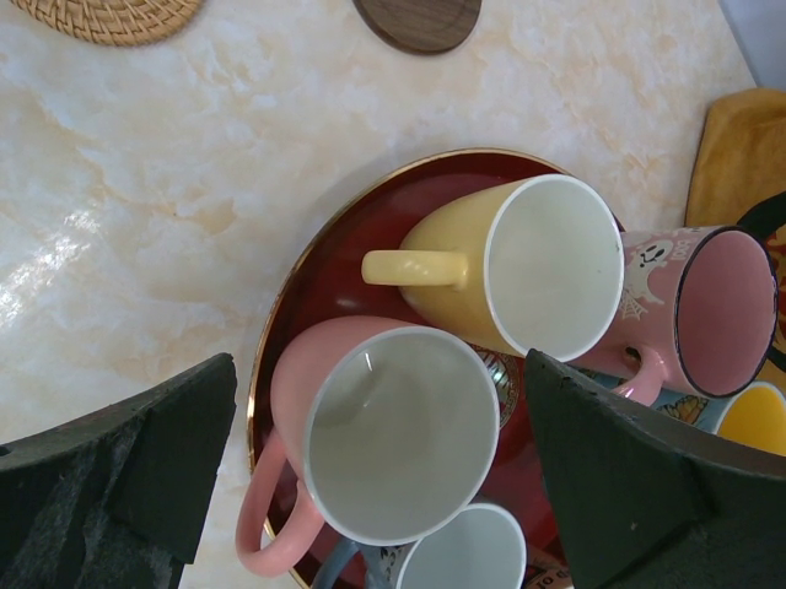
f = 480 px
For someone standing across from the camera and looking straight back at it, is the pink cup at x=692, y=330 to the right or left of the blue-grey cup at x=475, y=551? left
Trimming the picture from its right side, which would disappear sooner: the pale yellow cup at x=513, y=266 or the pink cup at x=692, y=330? the pink cup
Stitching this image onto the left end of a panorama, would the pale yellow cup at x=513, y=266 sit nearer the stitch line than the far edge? yes
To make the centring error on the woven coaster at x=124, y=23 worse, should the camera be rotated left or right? right
